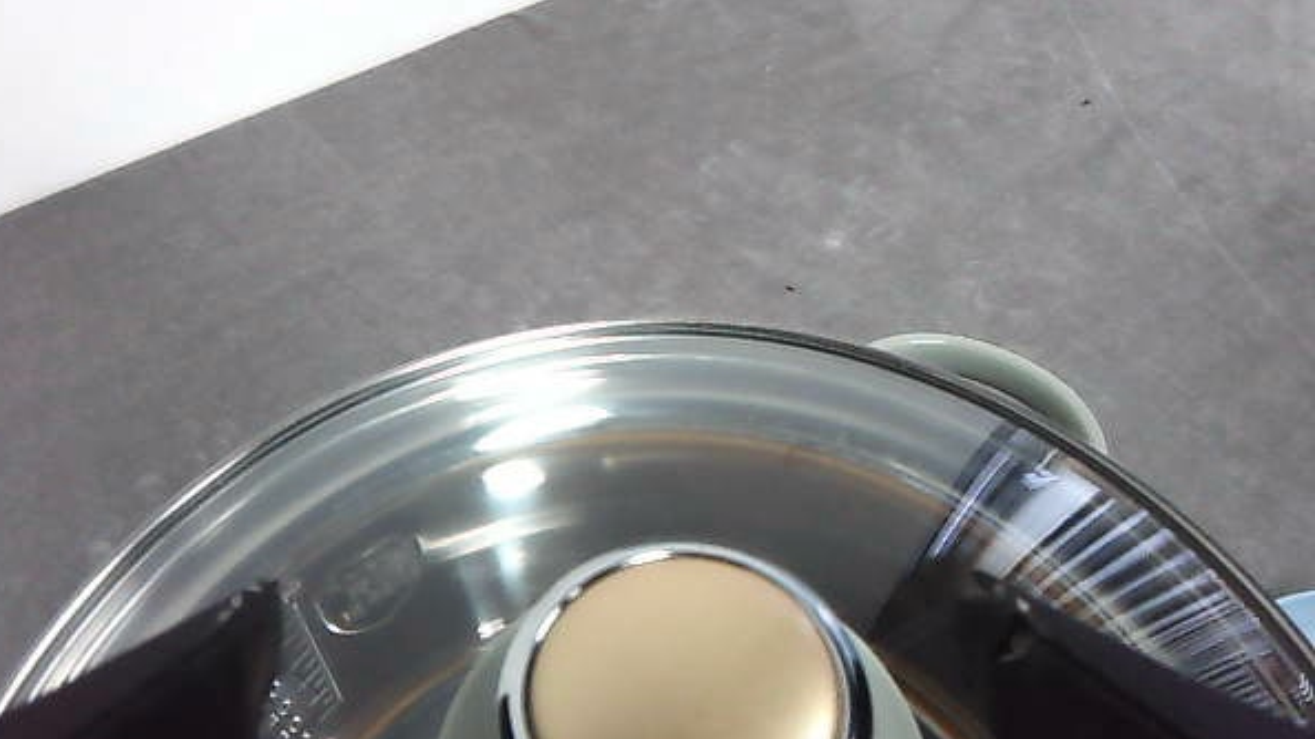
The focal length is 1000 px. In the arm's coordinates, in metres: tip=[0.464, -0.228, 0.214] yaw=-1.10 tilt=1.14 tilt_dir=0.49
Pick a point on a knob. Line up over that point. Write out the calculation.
Knob: at (685, 724)
Where the gripper would land: (623, 612)
Offset right in the image ≈ 0.007 m
Offset up in the image ≈ -0.015 m
Image right, in the arm's axes = (cos(yaw), sin(yaw)) = (cos(-1.10), sin(-1.10)) = (0.454, -0.891)
Image up, in the arm's axes = (-sin(yaw), cos(yaw)) = (0.891, 0.454)
Move = offset right * image right + offset up * image up = 0.007 * (0.454, -0.891) + (-0.015) * (0.891, 0.454) = (-0.010, -0.013) m
Goal = tip + move = (0.464, -0.228) + (-0.010, -0.013) = (0.454, -0.241) m
Length of the move = sqrt((-0.010)^2 + (-0.013)^2) = 0.016 m
Lined up before the move (within 0.02 m)? 0.016 < 0.02, so yes
